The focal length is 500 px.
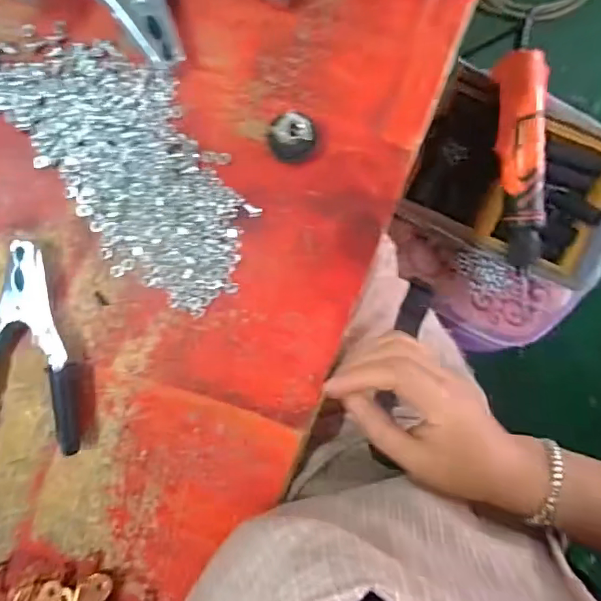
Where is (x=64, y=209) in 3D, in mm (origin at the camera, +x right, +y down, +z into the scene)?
(-167, -64, 318)

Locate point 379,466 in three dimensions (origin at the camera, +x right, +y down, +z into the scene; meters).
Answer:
(0.050, 0.119, 0.388)

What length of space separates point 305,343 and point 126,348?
12.5cm

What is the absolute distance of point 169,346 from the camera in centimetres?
33.8

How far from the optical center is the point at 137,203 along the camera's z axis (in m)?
0.314

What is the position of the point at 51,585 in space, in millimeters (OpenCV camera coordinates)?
(-181, 203, 339)

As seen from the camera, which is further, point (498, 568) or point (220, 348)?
point (220, 348)

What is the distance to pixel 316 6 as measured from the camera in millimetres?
326

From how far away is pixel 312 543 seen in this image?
8.96 inches

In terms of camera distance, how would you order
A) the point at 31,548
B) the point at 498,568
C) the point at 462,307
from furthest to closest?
the point at 462,307 > the point at 31,548 > the point at 498,568

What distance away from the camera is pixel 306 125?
310 millimetres

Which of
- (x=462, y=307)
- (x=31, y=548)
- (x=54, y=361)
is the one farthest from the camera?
(x=462, y=307)

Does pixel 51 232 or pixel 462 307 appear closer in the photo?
pixel 51 232

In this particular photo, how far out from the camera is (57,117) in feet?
1.000

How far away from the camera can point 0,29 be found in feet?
0.980

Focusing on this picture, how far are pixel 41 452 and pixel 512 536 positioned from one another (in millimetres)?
312

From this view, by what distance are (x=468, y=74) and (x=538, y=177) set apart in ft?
0.469

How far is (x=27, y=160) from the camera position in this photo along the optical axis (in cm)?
31.1

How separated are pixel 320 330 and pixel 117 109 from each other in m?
0.202

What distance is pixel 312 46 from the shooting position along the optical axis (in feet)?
1.079

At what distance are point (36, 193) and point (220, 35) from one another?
0.166 metres

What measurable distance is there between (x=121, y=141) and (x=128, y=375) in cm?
16.2

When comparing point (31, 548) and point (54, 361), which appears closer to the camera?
point (54, 361)
